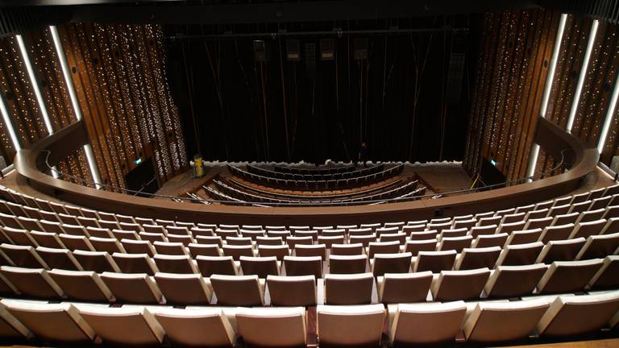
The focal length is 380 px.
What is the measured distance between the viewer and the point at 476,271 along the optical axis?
2.71 metres

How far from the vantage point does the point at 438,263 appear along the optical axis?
11.4ft

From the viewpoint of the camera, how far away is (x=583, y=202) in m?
4.95

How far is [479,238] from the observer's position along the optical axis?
3.89 meters

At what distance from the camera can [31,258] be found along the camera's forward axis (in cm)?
334

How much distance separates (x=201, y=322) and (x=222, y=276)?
84 cm

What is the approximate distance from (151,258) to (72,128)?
7.10 meters

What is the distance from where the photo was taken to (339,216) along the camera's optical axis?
574 cm

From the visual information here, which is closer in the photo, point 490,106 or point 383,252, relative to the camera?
point 383,252

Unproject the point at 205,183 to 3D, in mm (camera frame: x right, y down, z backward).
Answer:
(-3484, 309, -12672)

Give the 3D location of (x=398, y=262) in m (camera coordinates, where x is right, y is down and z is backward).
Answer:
(0.80, 0.79, -3.41)

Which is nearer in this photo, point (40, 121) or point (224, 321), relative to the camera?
point (224, 321)

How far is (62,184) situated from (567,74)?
952 centimetres

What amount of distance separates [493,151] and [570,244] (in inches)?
322

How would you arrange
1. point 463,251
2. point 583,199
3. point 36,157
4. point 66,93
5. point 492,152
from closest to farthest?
point 463,251 < point 583,199 < point 36,157 < point 66,93 < point 492,152

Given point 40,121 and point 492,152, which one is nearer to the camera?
point 40,121

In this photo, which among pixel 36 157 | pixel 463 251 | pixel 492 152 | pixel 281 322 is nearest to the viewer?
pixel 281 322

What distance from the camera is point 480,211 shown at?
233 inches

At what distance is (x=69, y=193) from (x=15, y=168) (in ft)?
5.89

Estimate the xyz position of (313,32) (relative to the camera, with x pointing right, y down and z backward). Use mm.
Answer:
(129, -4105, -11016)

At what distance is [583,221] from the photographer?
4.14m

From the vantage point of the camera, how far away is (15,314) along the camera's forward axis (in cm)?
202

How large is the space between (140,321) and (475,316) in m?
1.78
